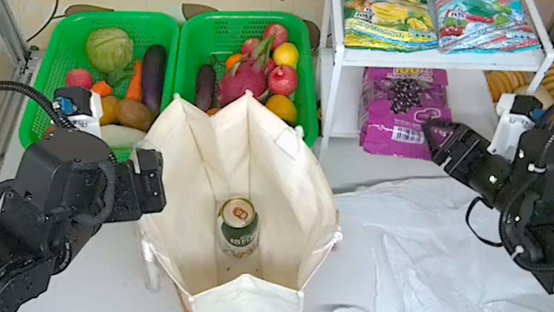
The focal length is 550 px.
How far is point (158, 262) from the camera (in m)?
0.634
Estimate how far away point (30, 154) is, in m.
0.428
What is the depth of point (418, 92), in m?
0.860
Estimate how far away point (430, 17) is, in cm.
78.8
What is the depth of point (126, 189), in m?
0.560
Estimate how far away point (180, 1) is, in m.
1.155
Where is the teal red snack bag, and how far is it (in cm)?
(474, 12), 77.8 cm
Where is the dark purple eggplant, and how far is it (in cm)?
(156, 59), 116.4 cm
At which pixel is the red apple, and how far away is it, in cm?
(283, 79), 107.8 cm
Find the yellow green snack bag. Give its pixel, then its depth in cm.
(383, 7), 78.1 cm
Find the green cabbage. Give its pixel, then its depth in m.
(111, 48), 1.129 m
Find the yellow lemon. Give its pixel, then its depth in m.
(285, 53), 1.125 m
